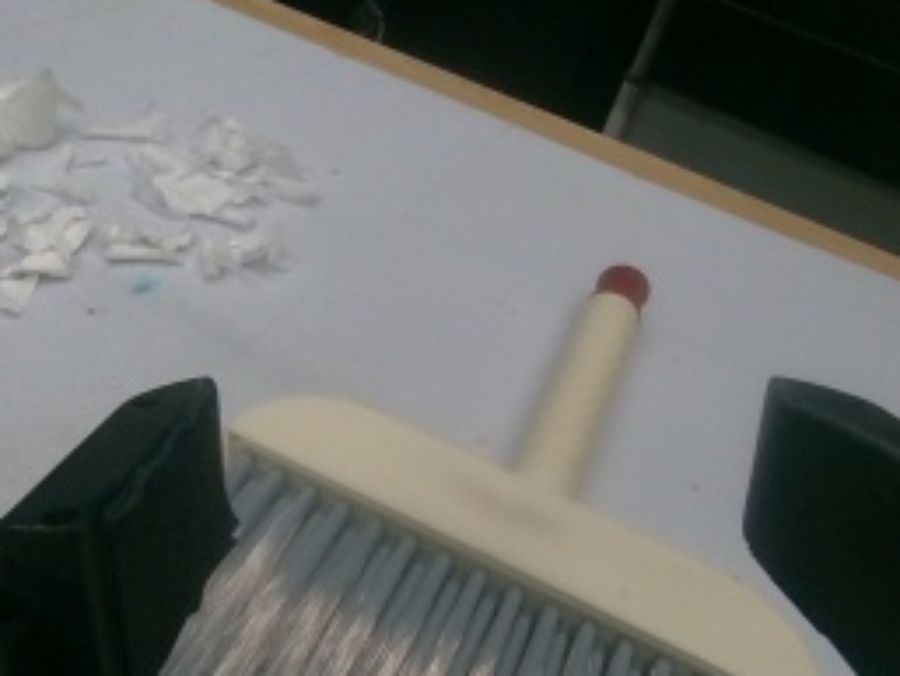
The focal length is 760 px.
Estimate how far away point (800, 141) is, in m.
1.510
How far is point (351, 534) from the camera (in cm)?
19.5
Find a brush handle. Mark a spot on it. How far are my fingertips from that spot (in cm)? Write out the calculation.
Where the fingertips would meet: pixel (485, 461), depth ≈ 11.2 cm
Brush handle: pixel (565, 432), depth ≈ 25.5 cm
Ahead = object depth - fingertip depth = 25.5 - 11.2 = 14.3 cm
Right of the fingertips ≈ 3.8 cm
Down from the fingertips ≈ 0.1 cm
Distance = √(ahead² + right² + down²) = √(14.3² + 3.8² + 0.1²) = 14.8 cm
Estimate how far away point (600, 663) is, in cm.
18.0
